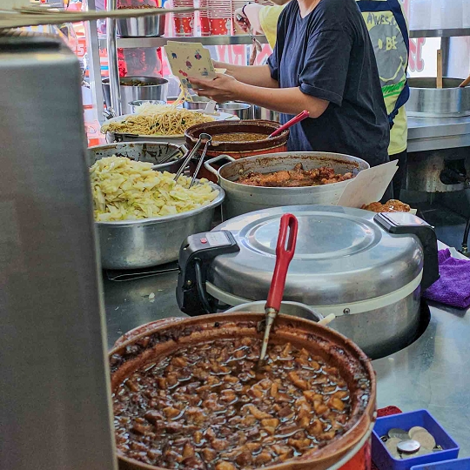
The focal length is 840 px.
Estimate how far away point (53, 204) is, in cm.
82.4
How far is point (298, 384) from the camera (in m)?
1.17
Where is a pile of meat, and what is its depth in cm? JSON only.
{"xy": [230, 406], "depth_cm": 113.8}
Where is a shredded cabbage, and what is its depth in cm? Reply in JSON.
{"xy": [142, 191], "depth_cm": 186.3}
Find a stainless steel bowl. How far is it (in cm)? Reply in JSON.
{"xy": [151, 237], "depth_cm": 176.7}
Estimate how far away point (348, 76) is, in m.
2.51
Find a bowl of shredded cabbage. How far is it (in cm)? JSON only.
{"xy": [146, 211], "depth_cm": 181.0}
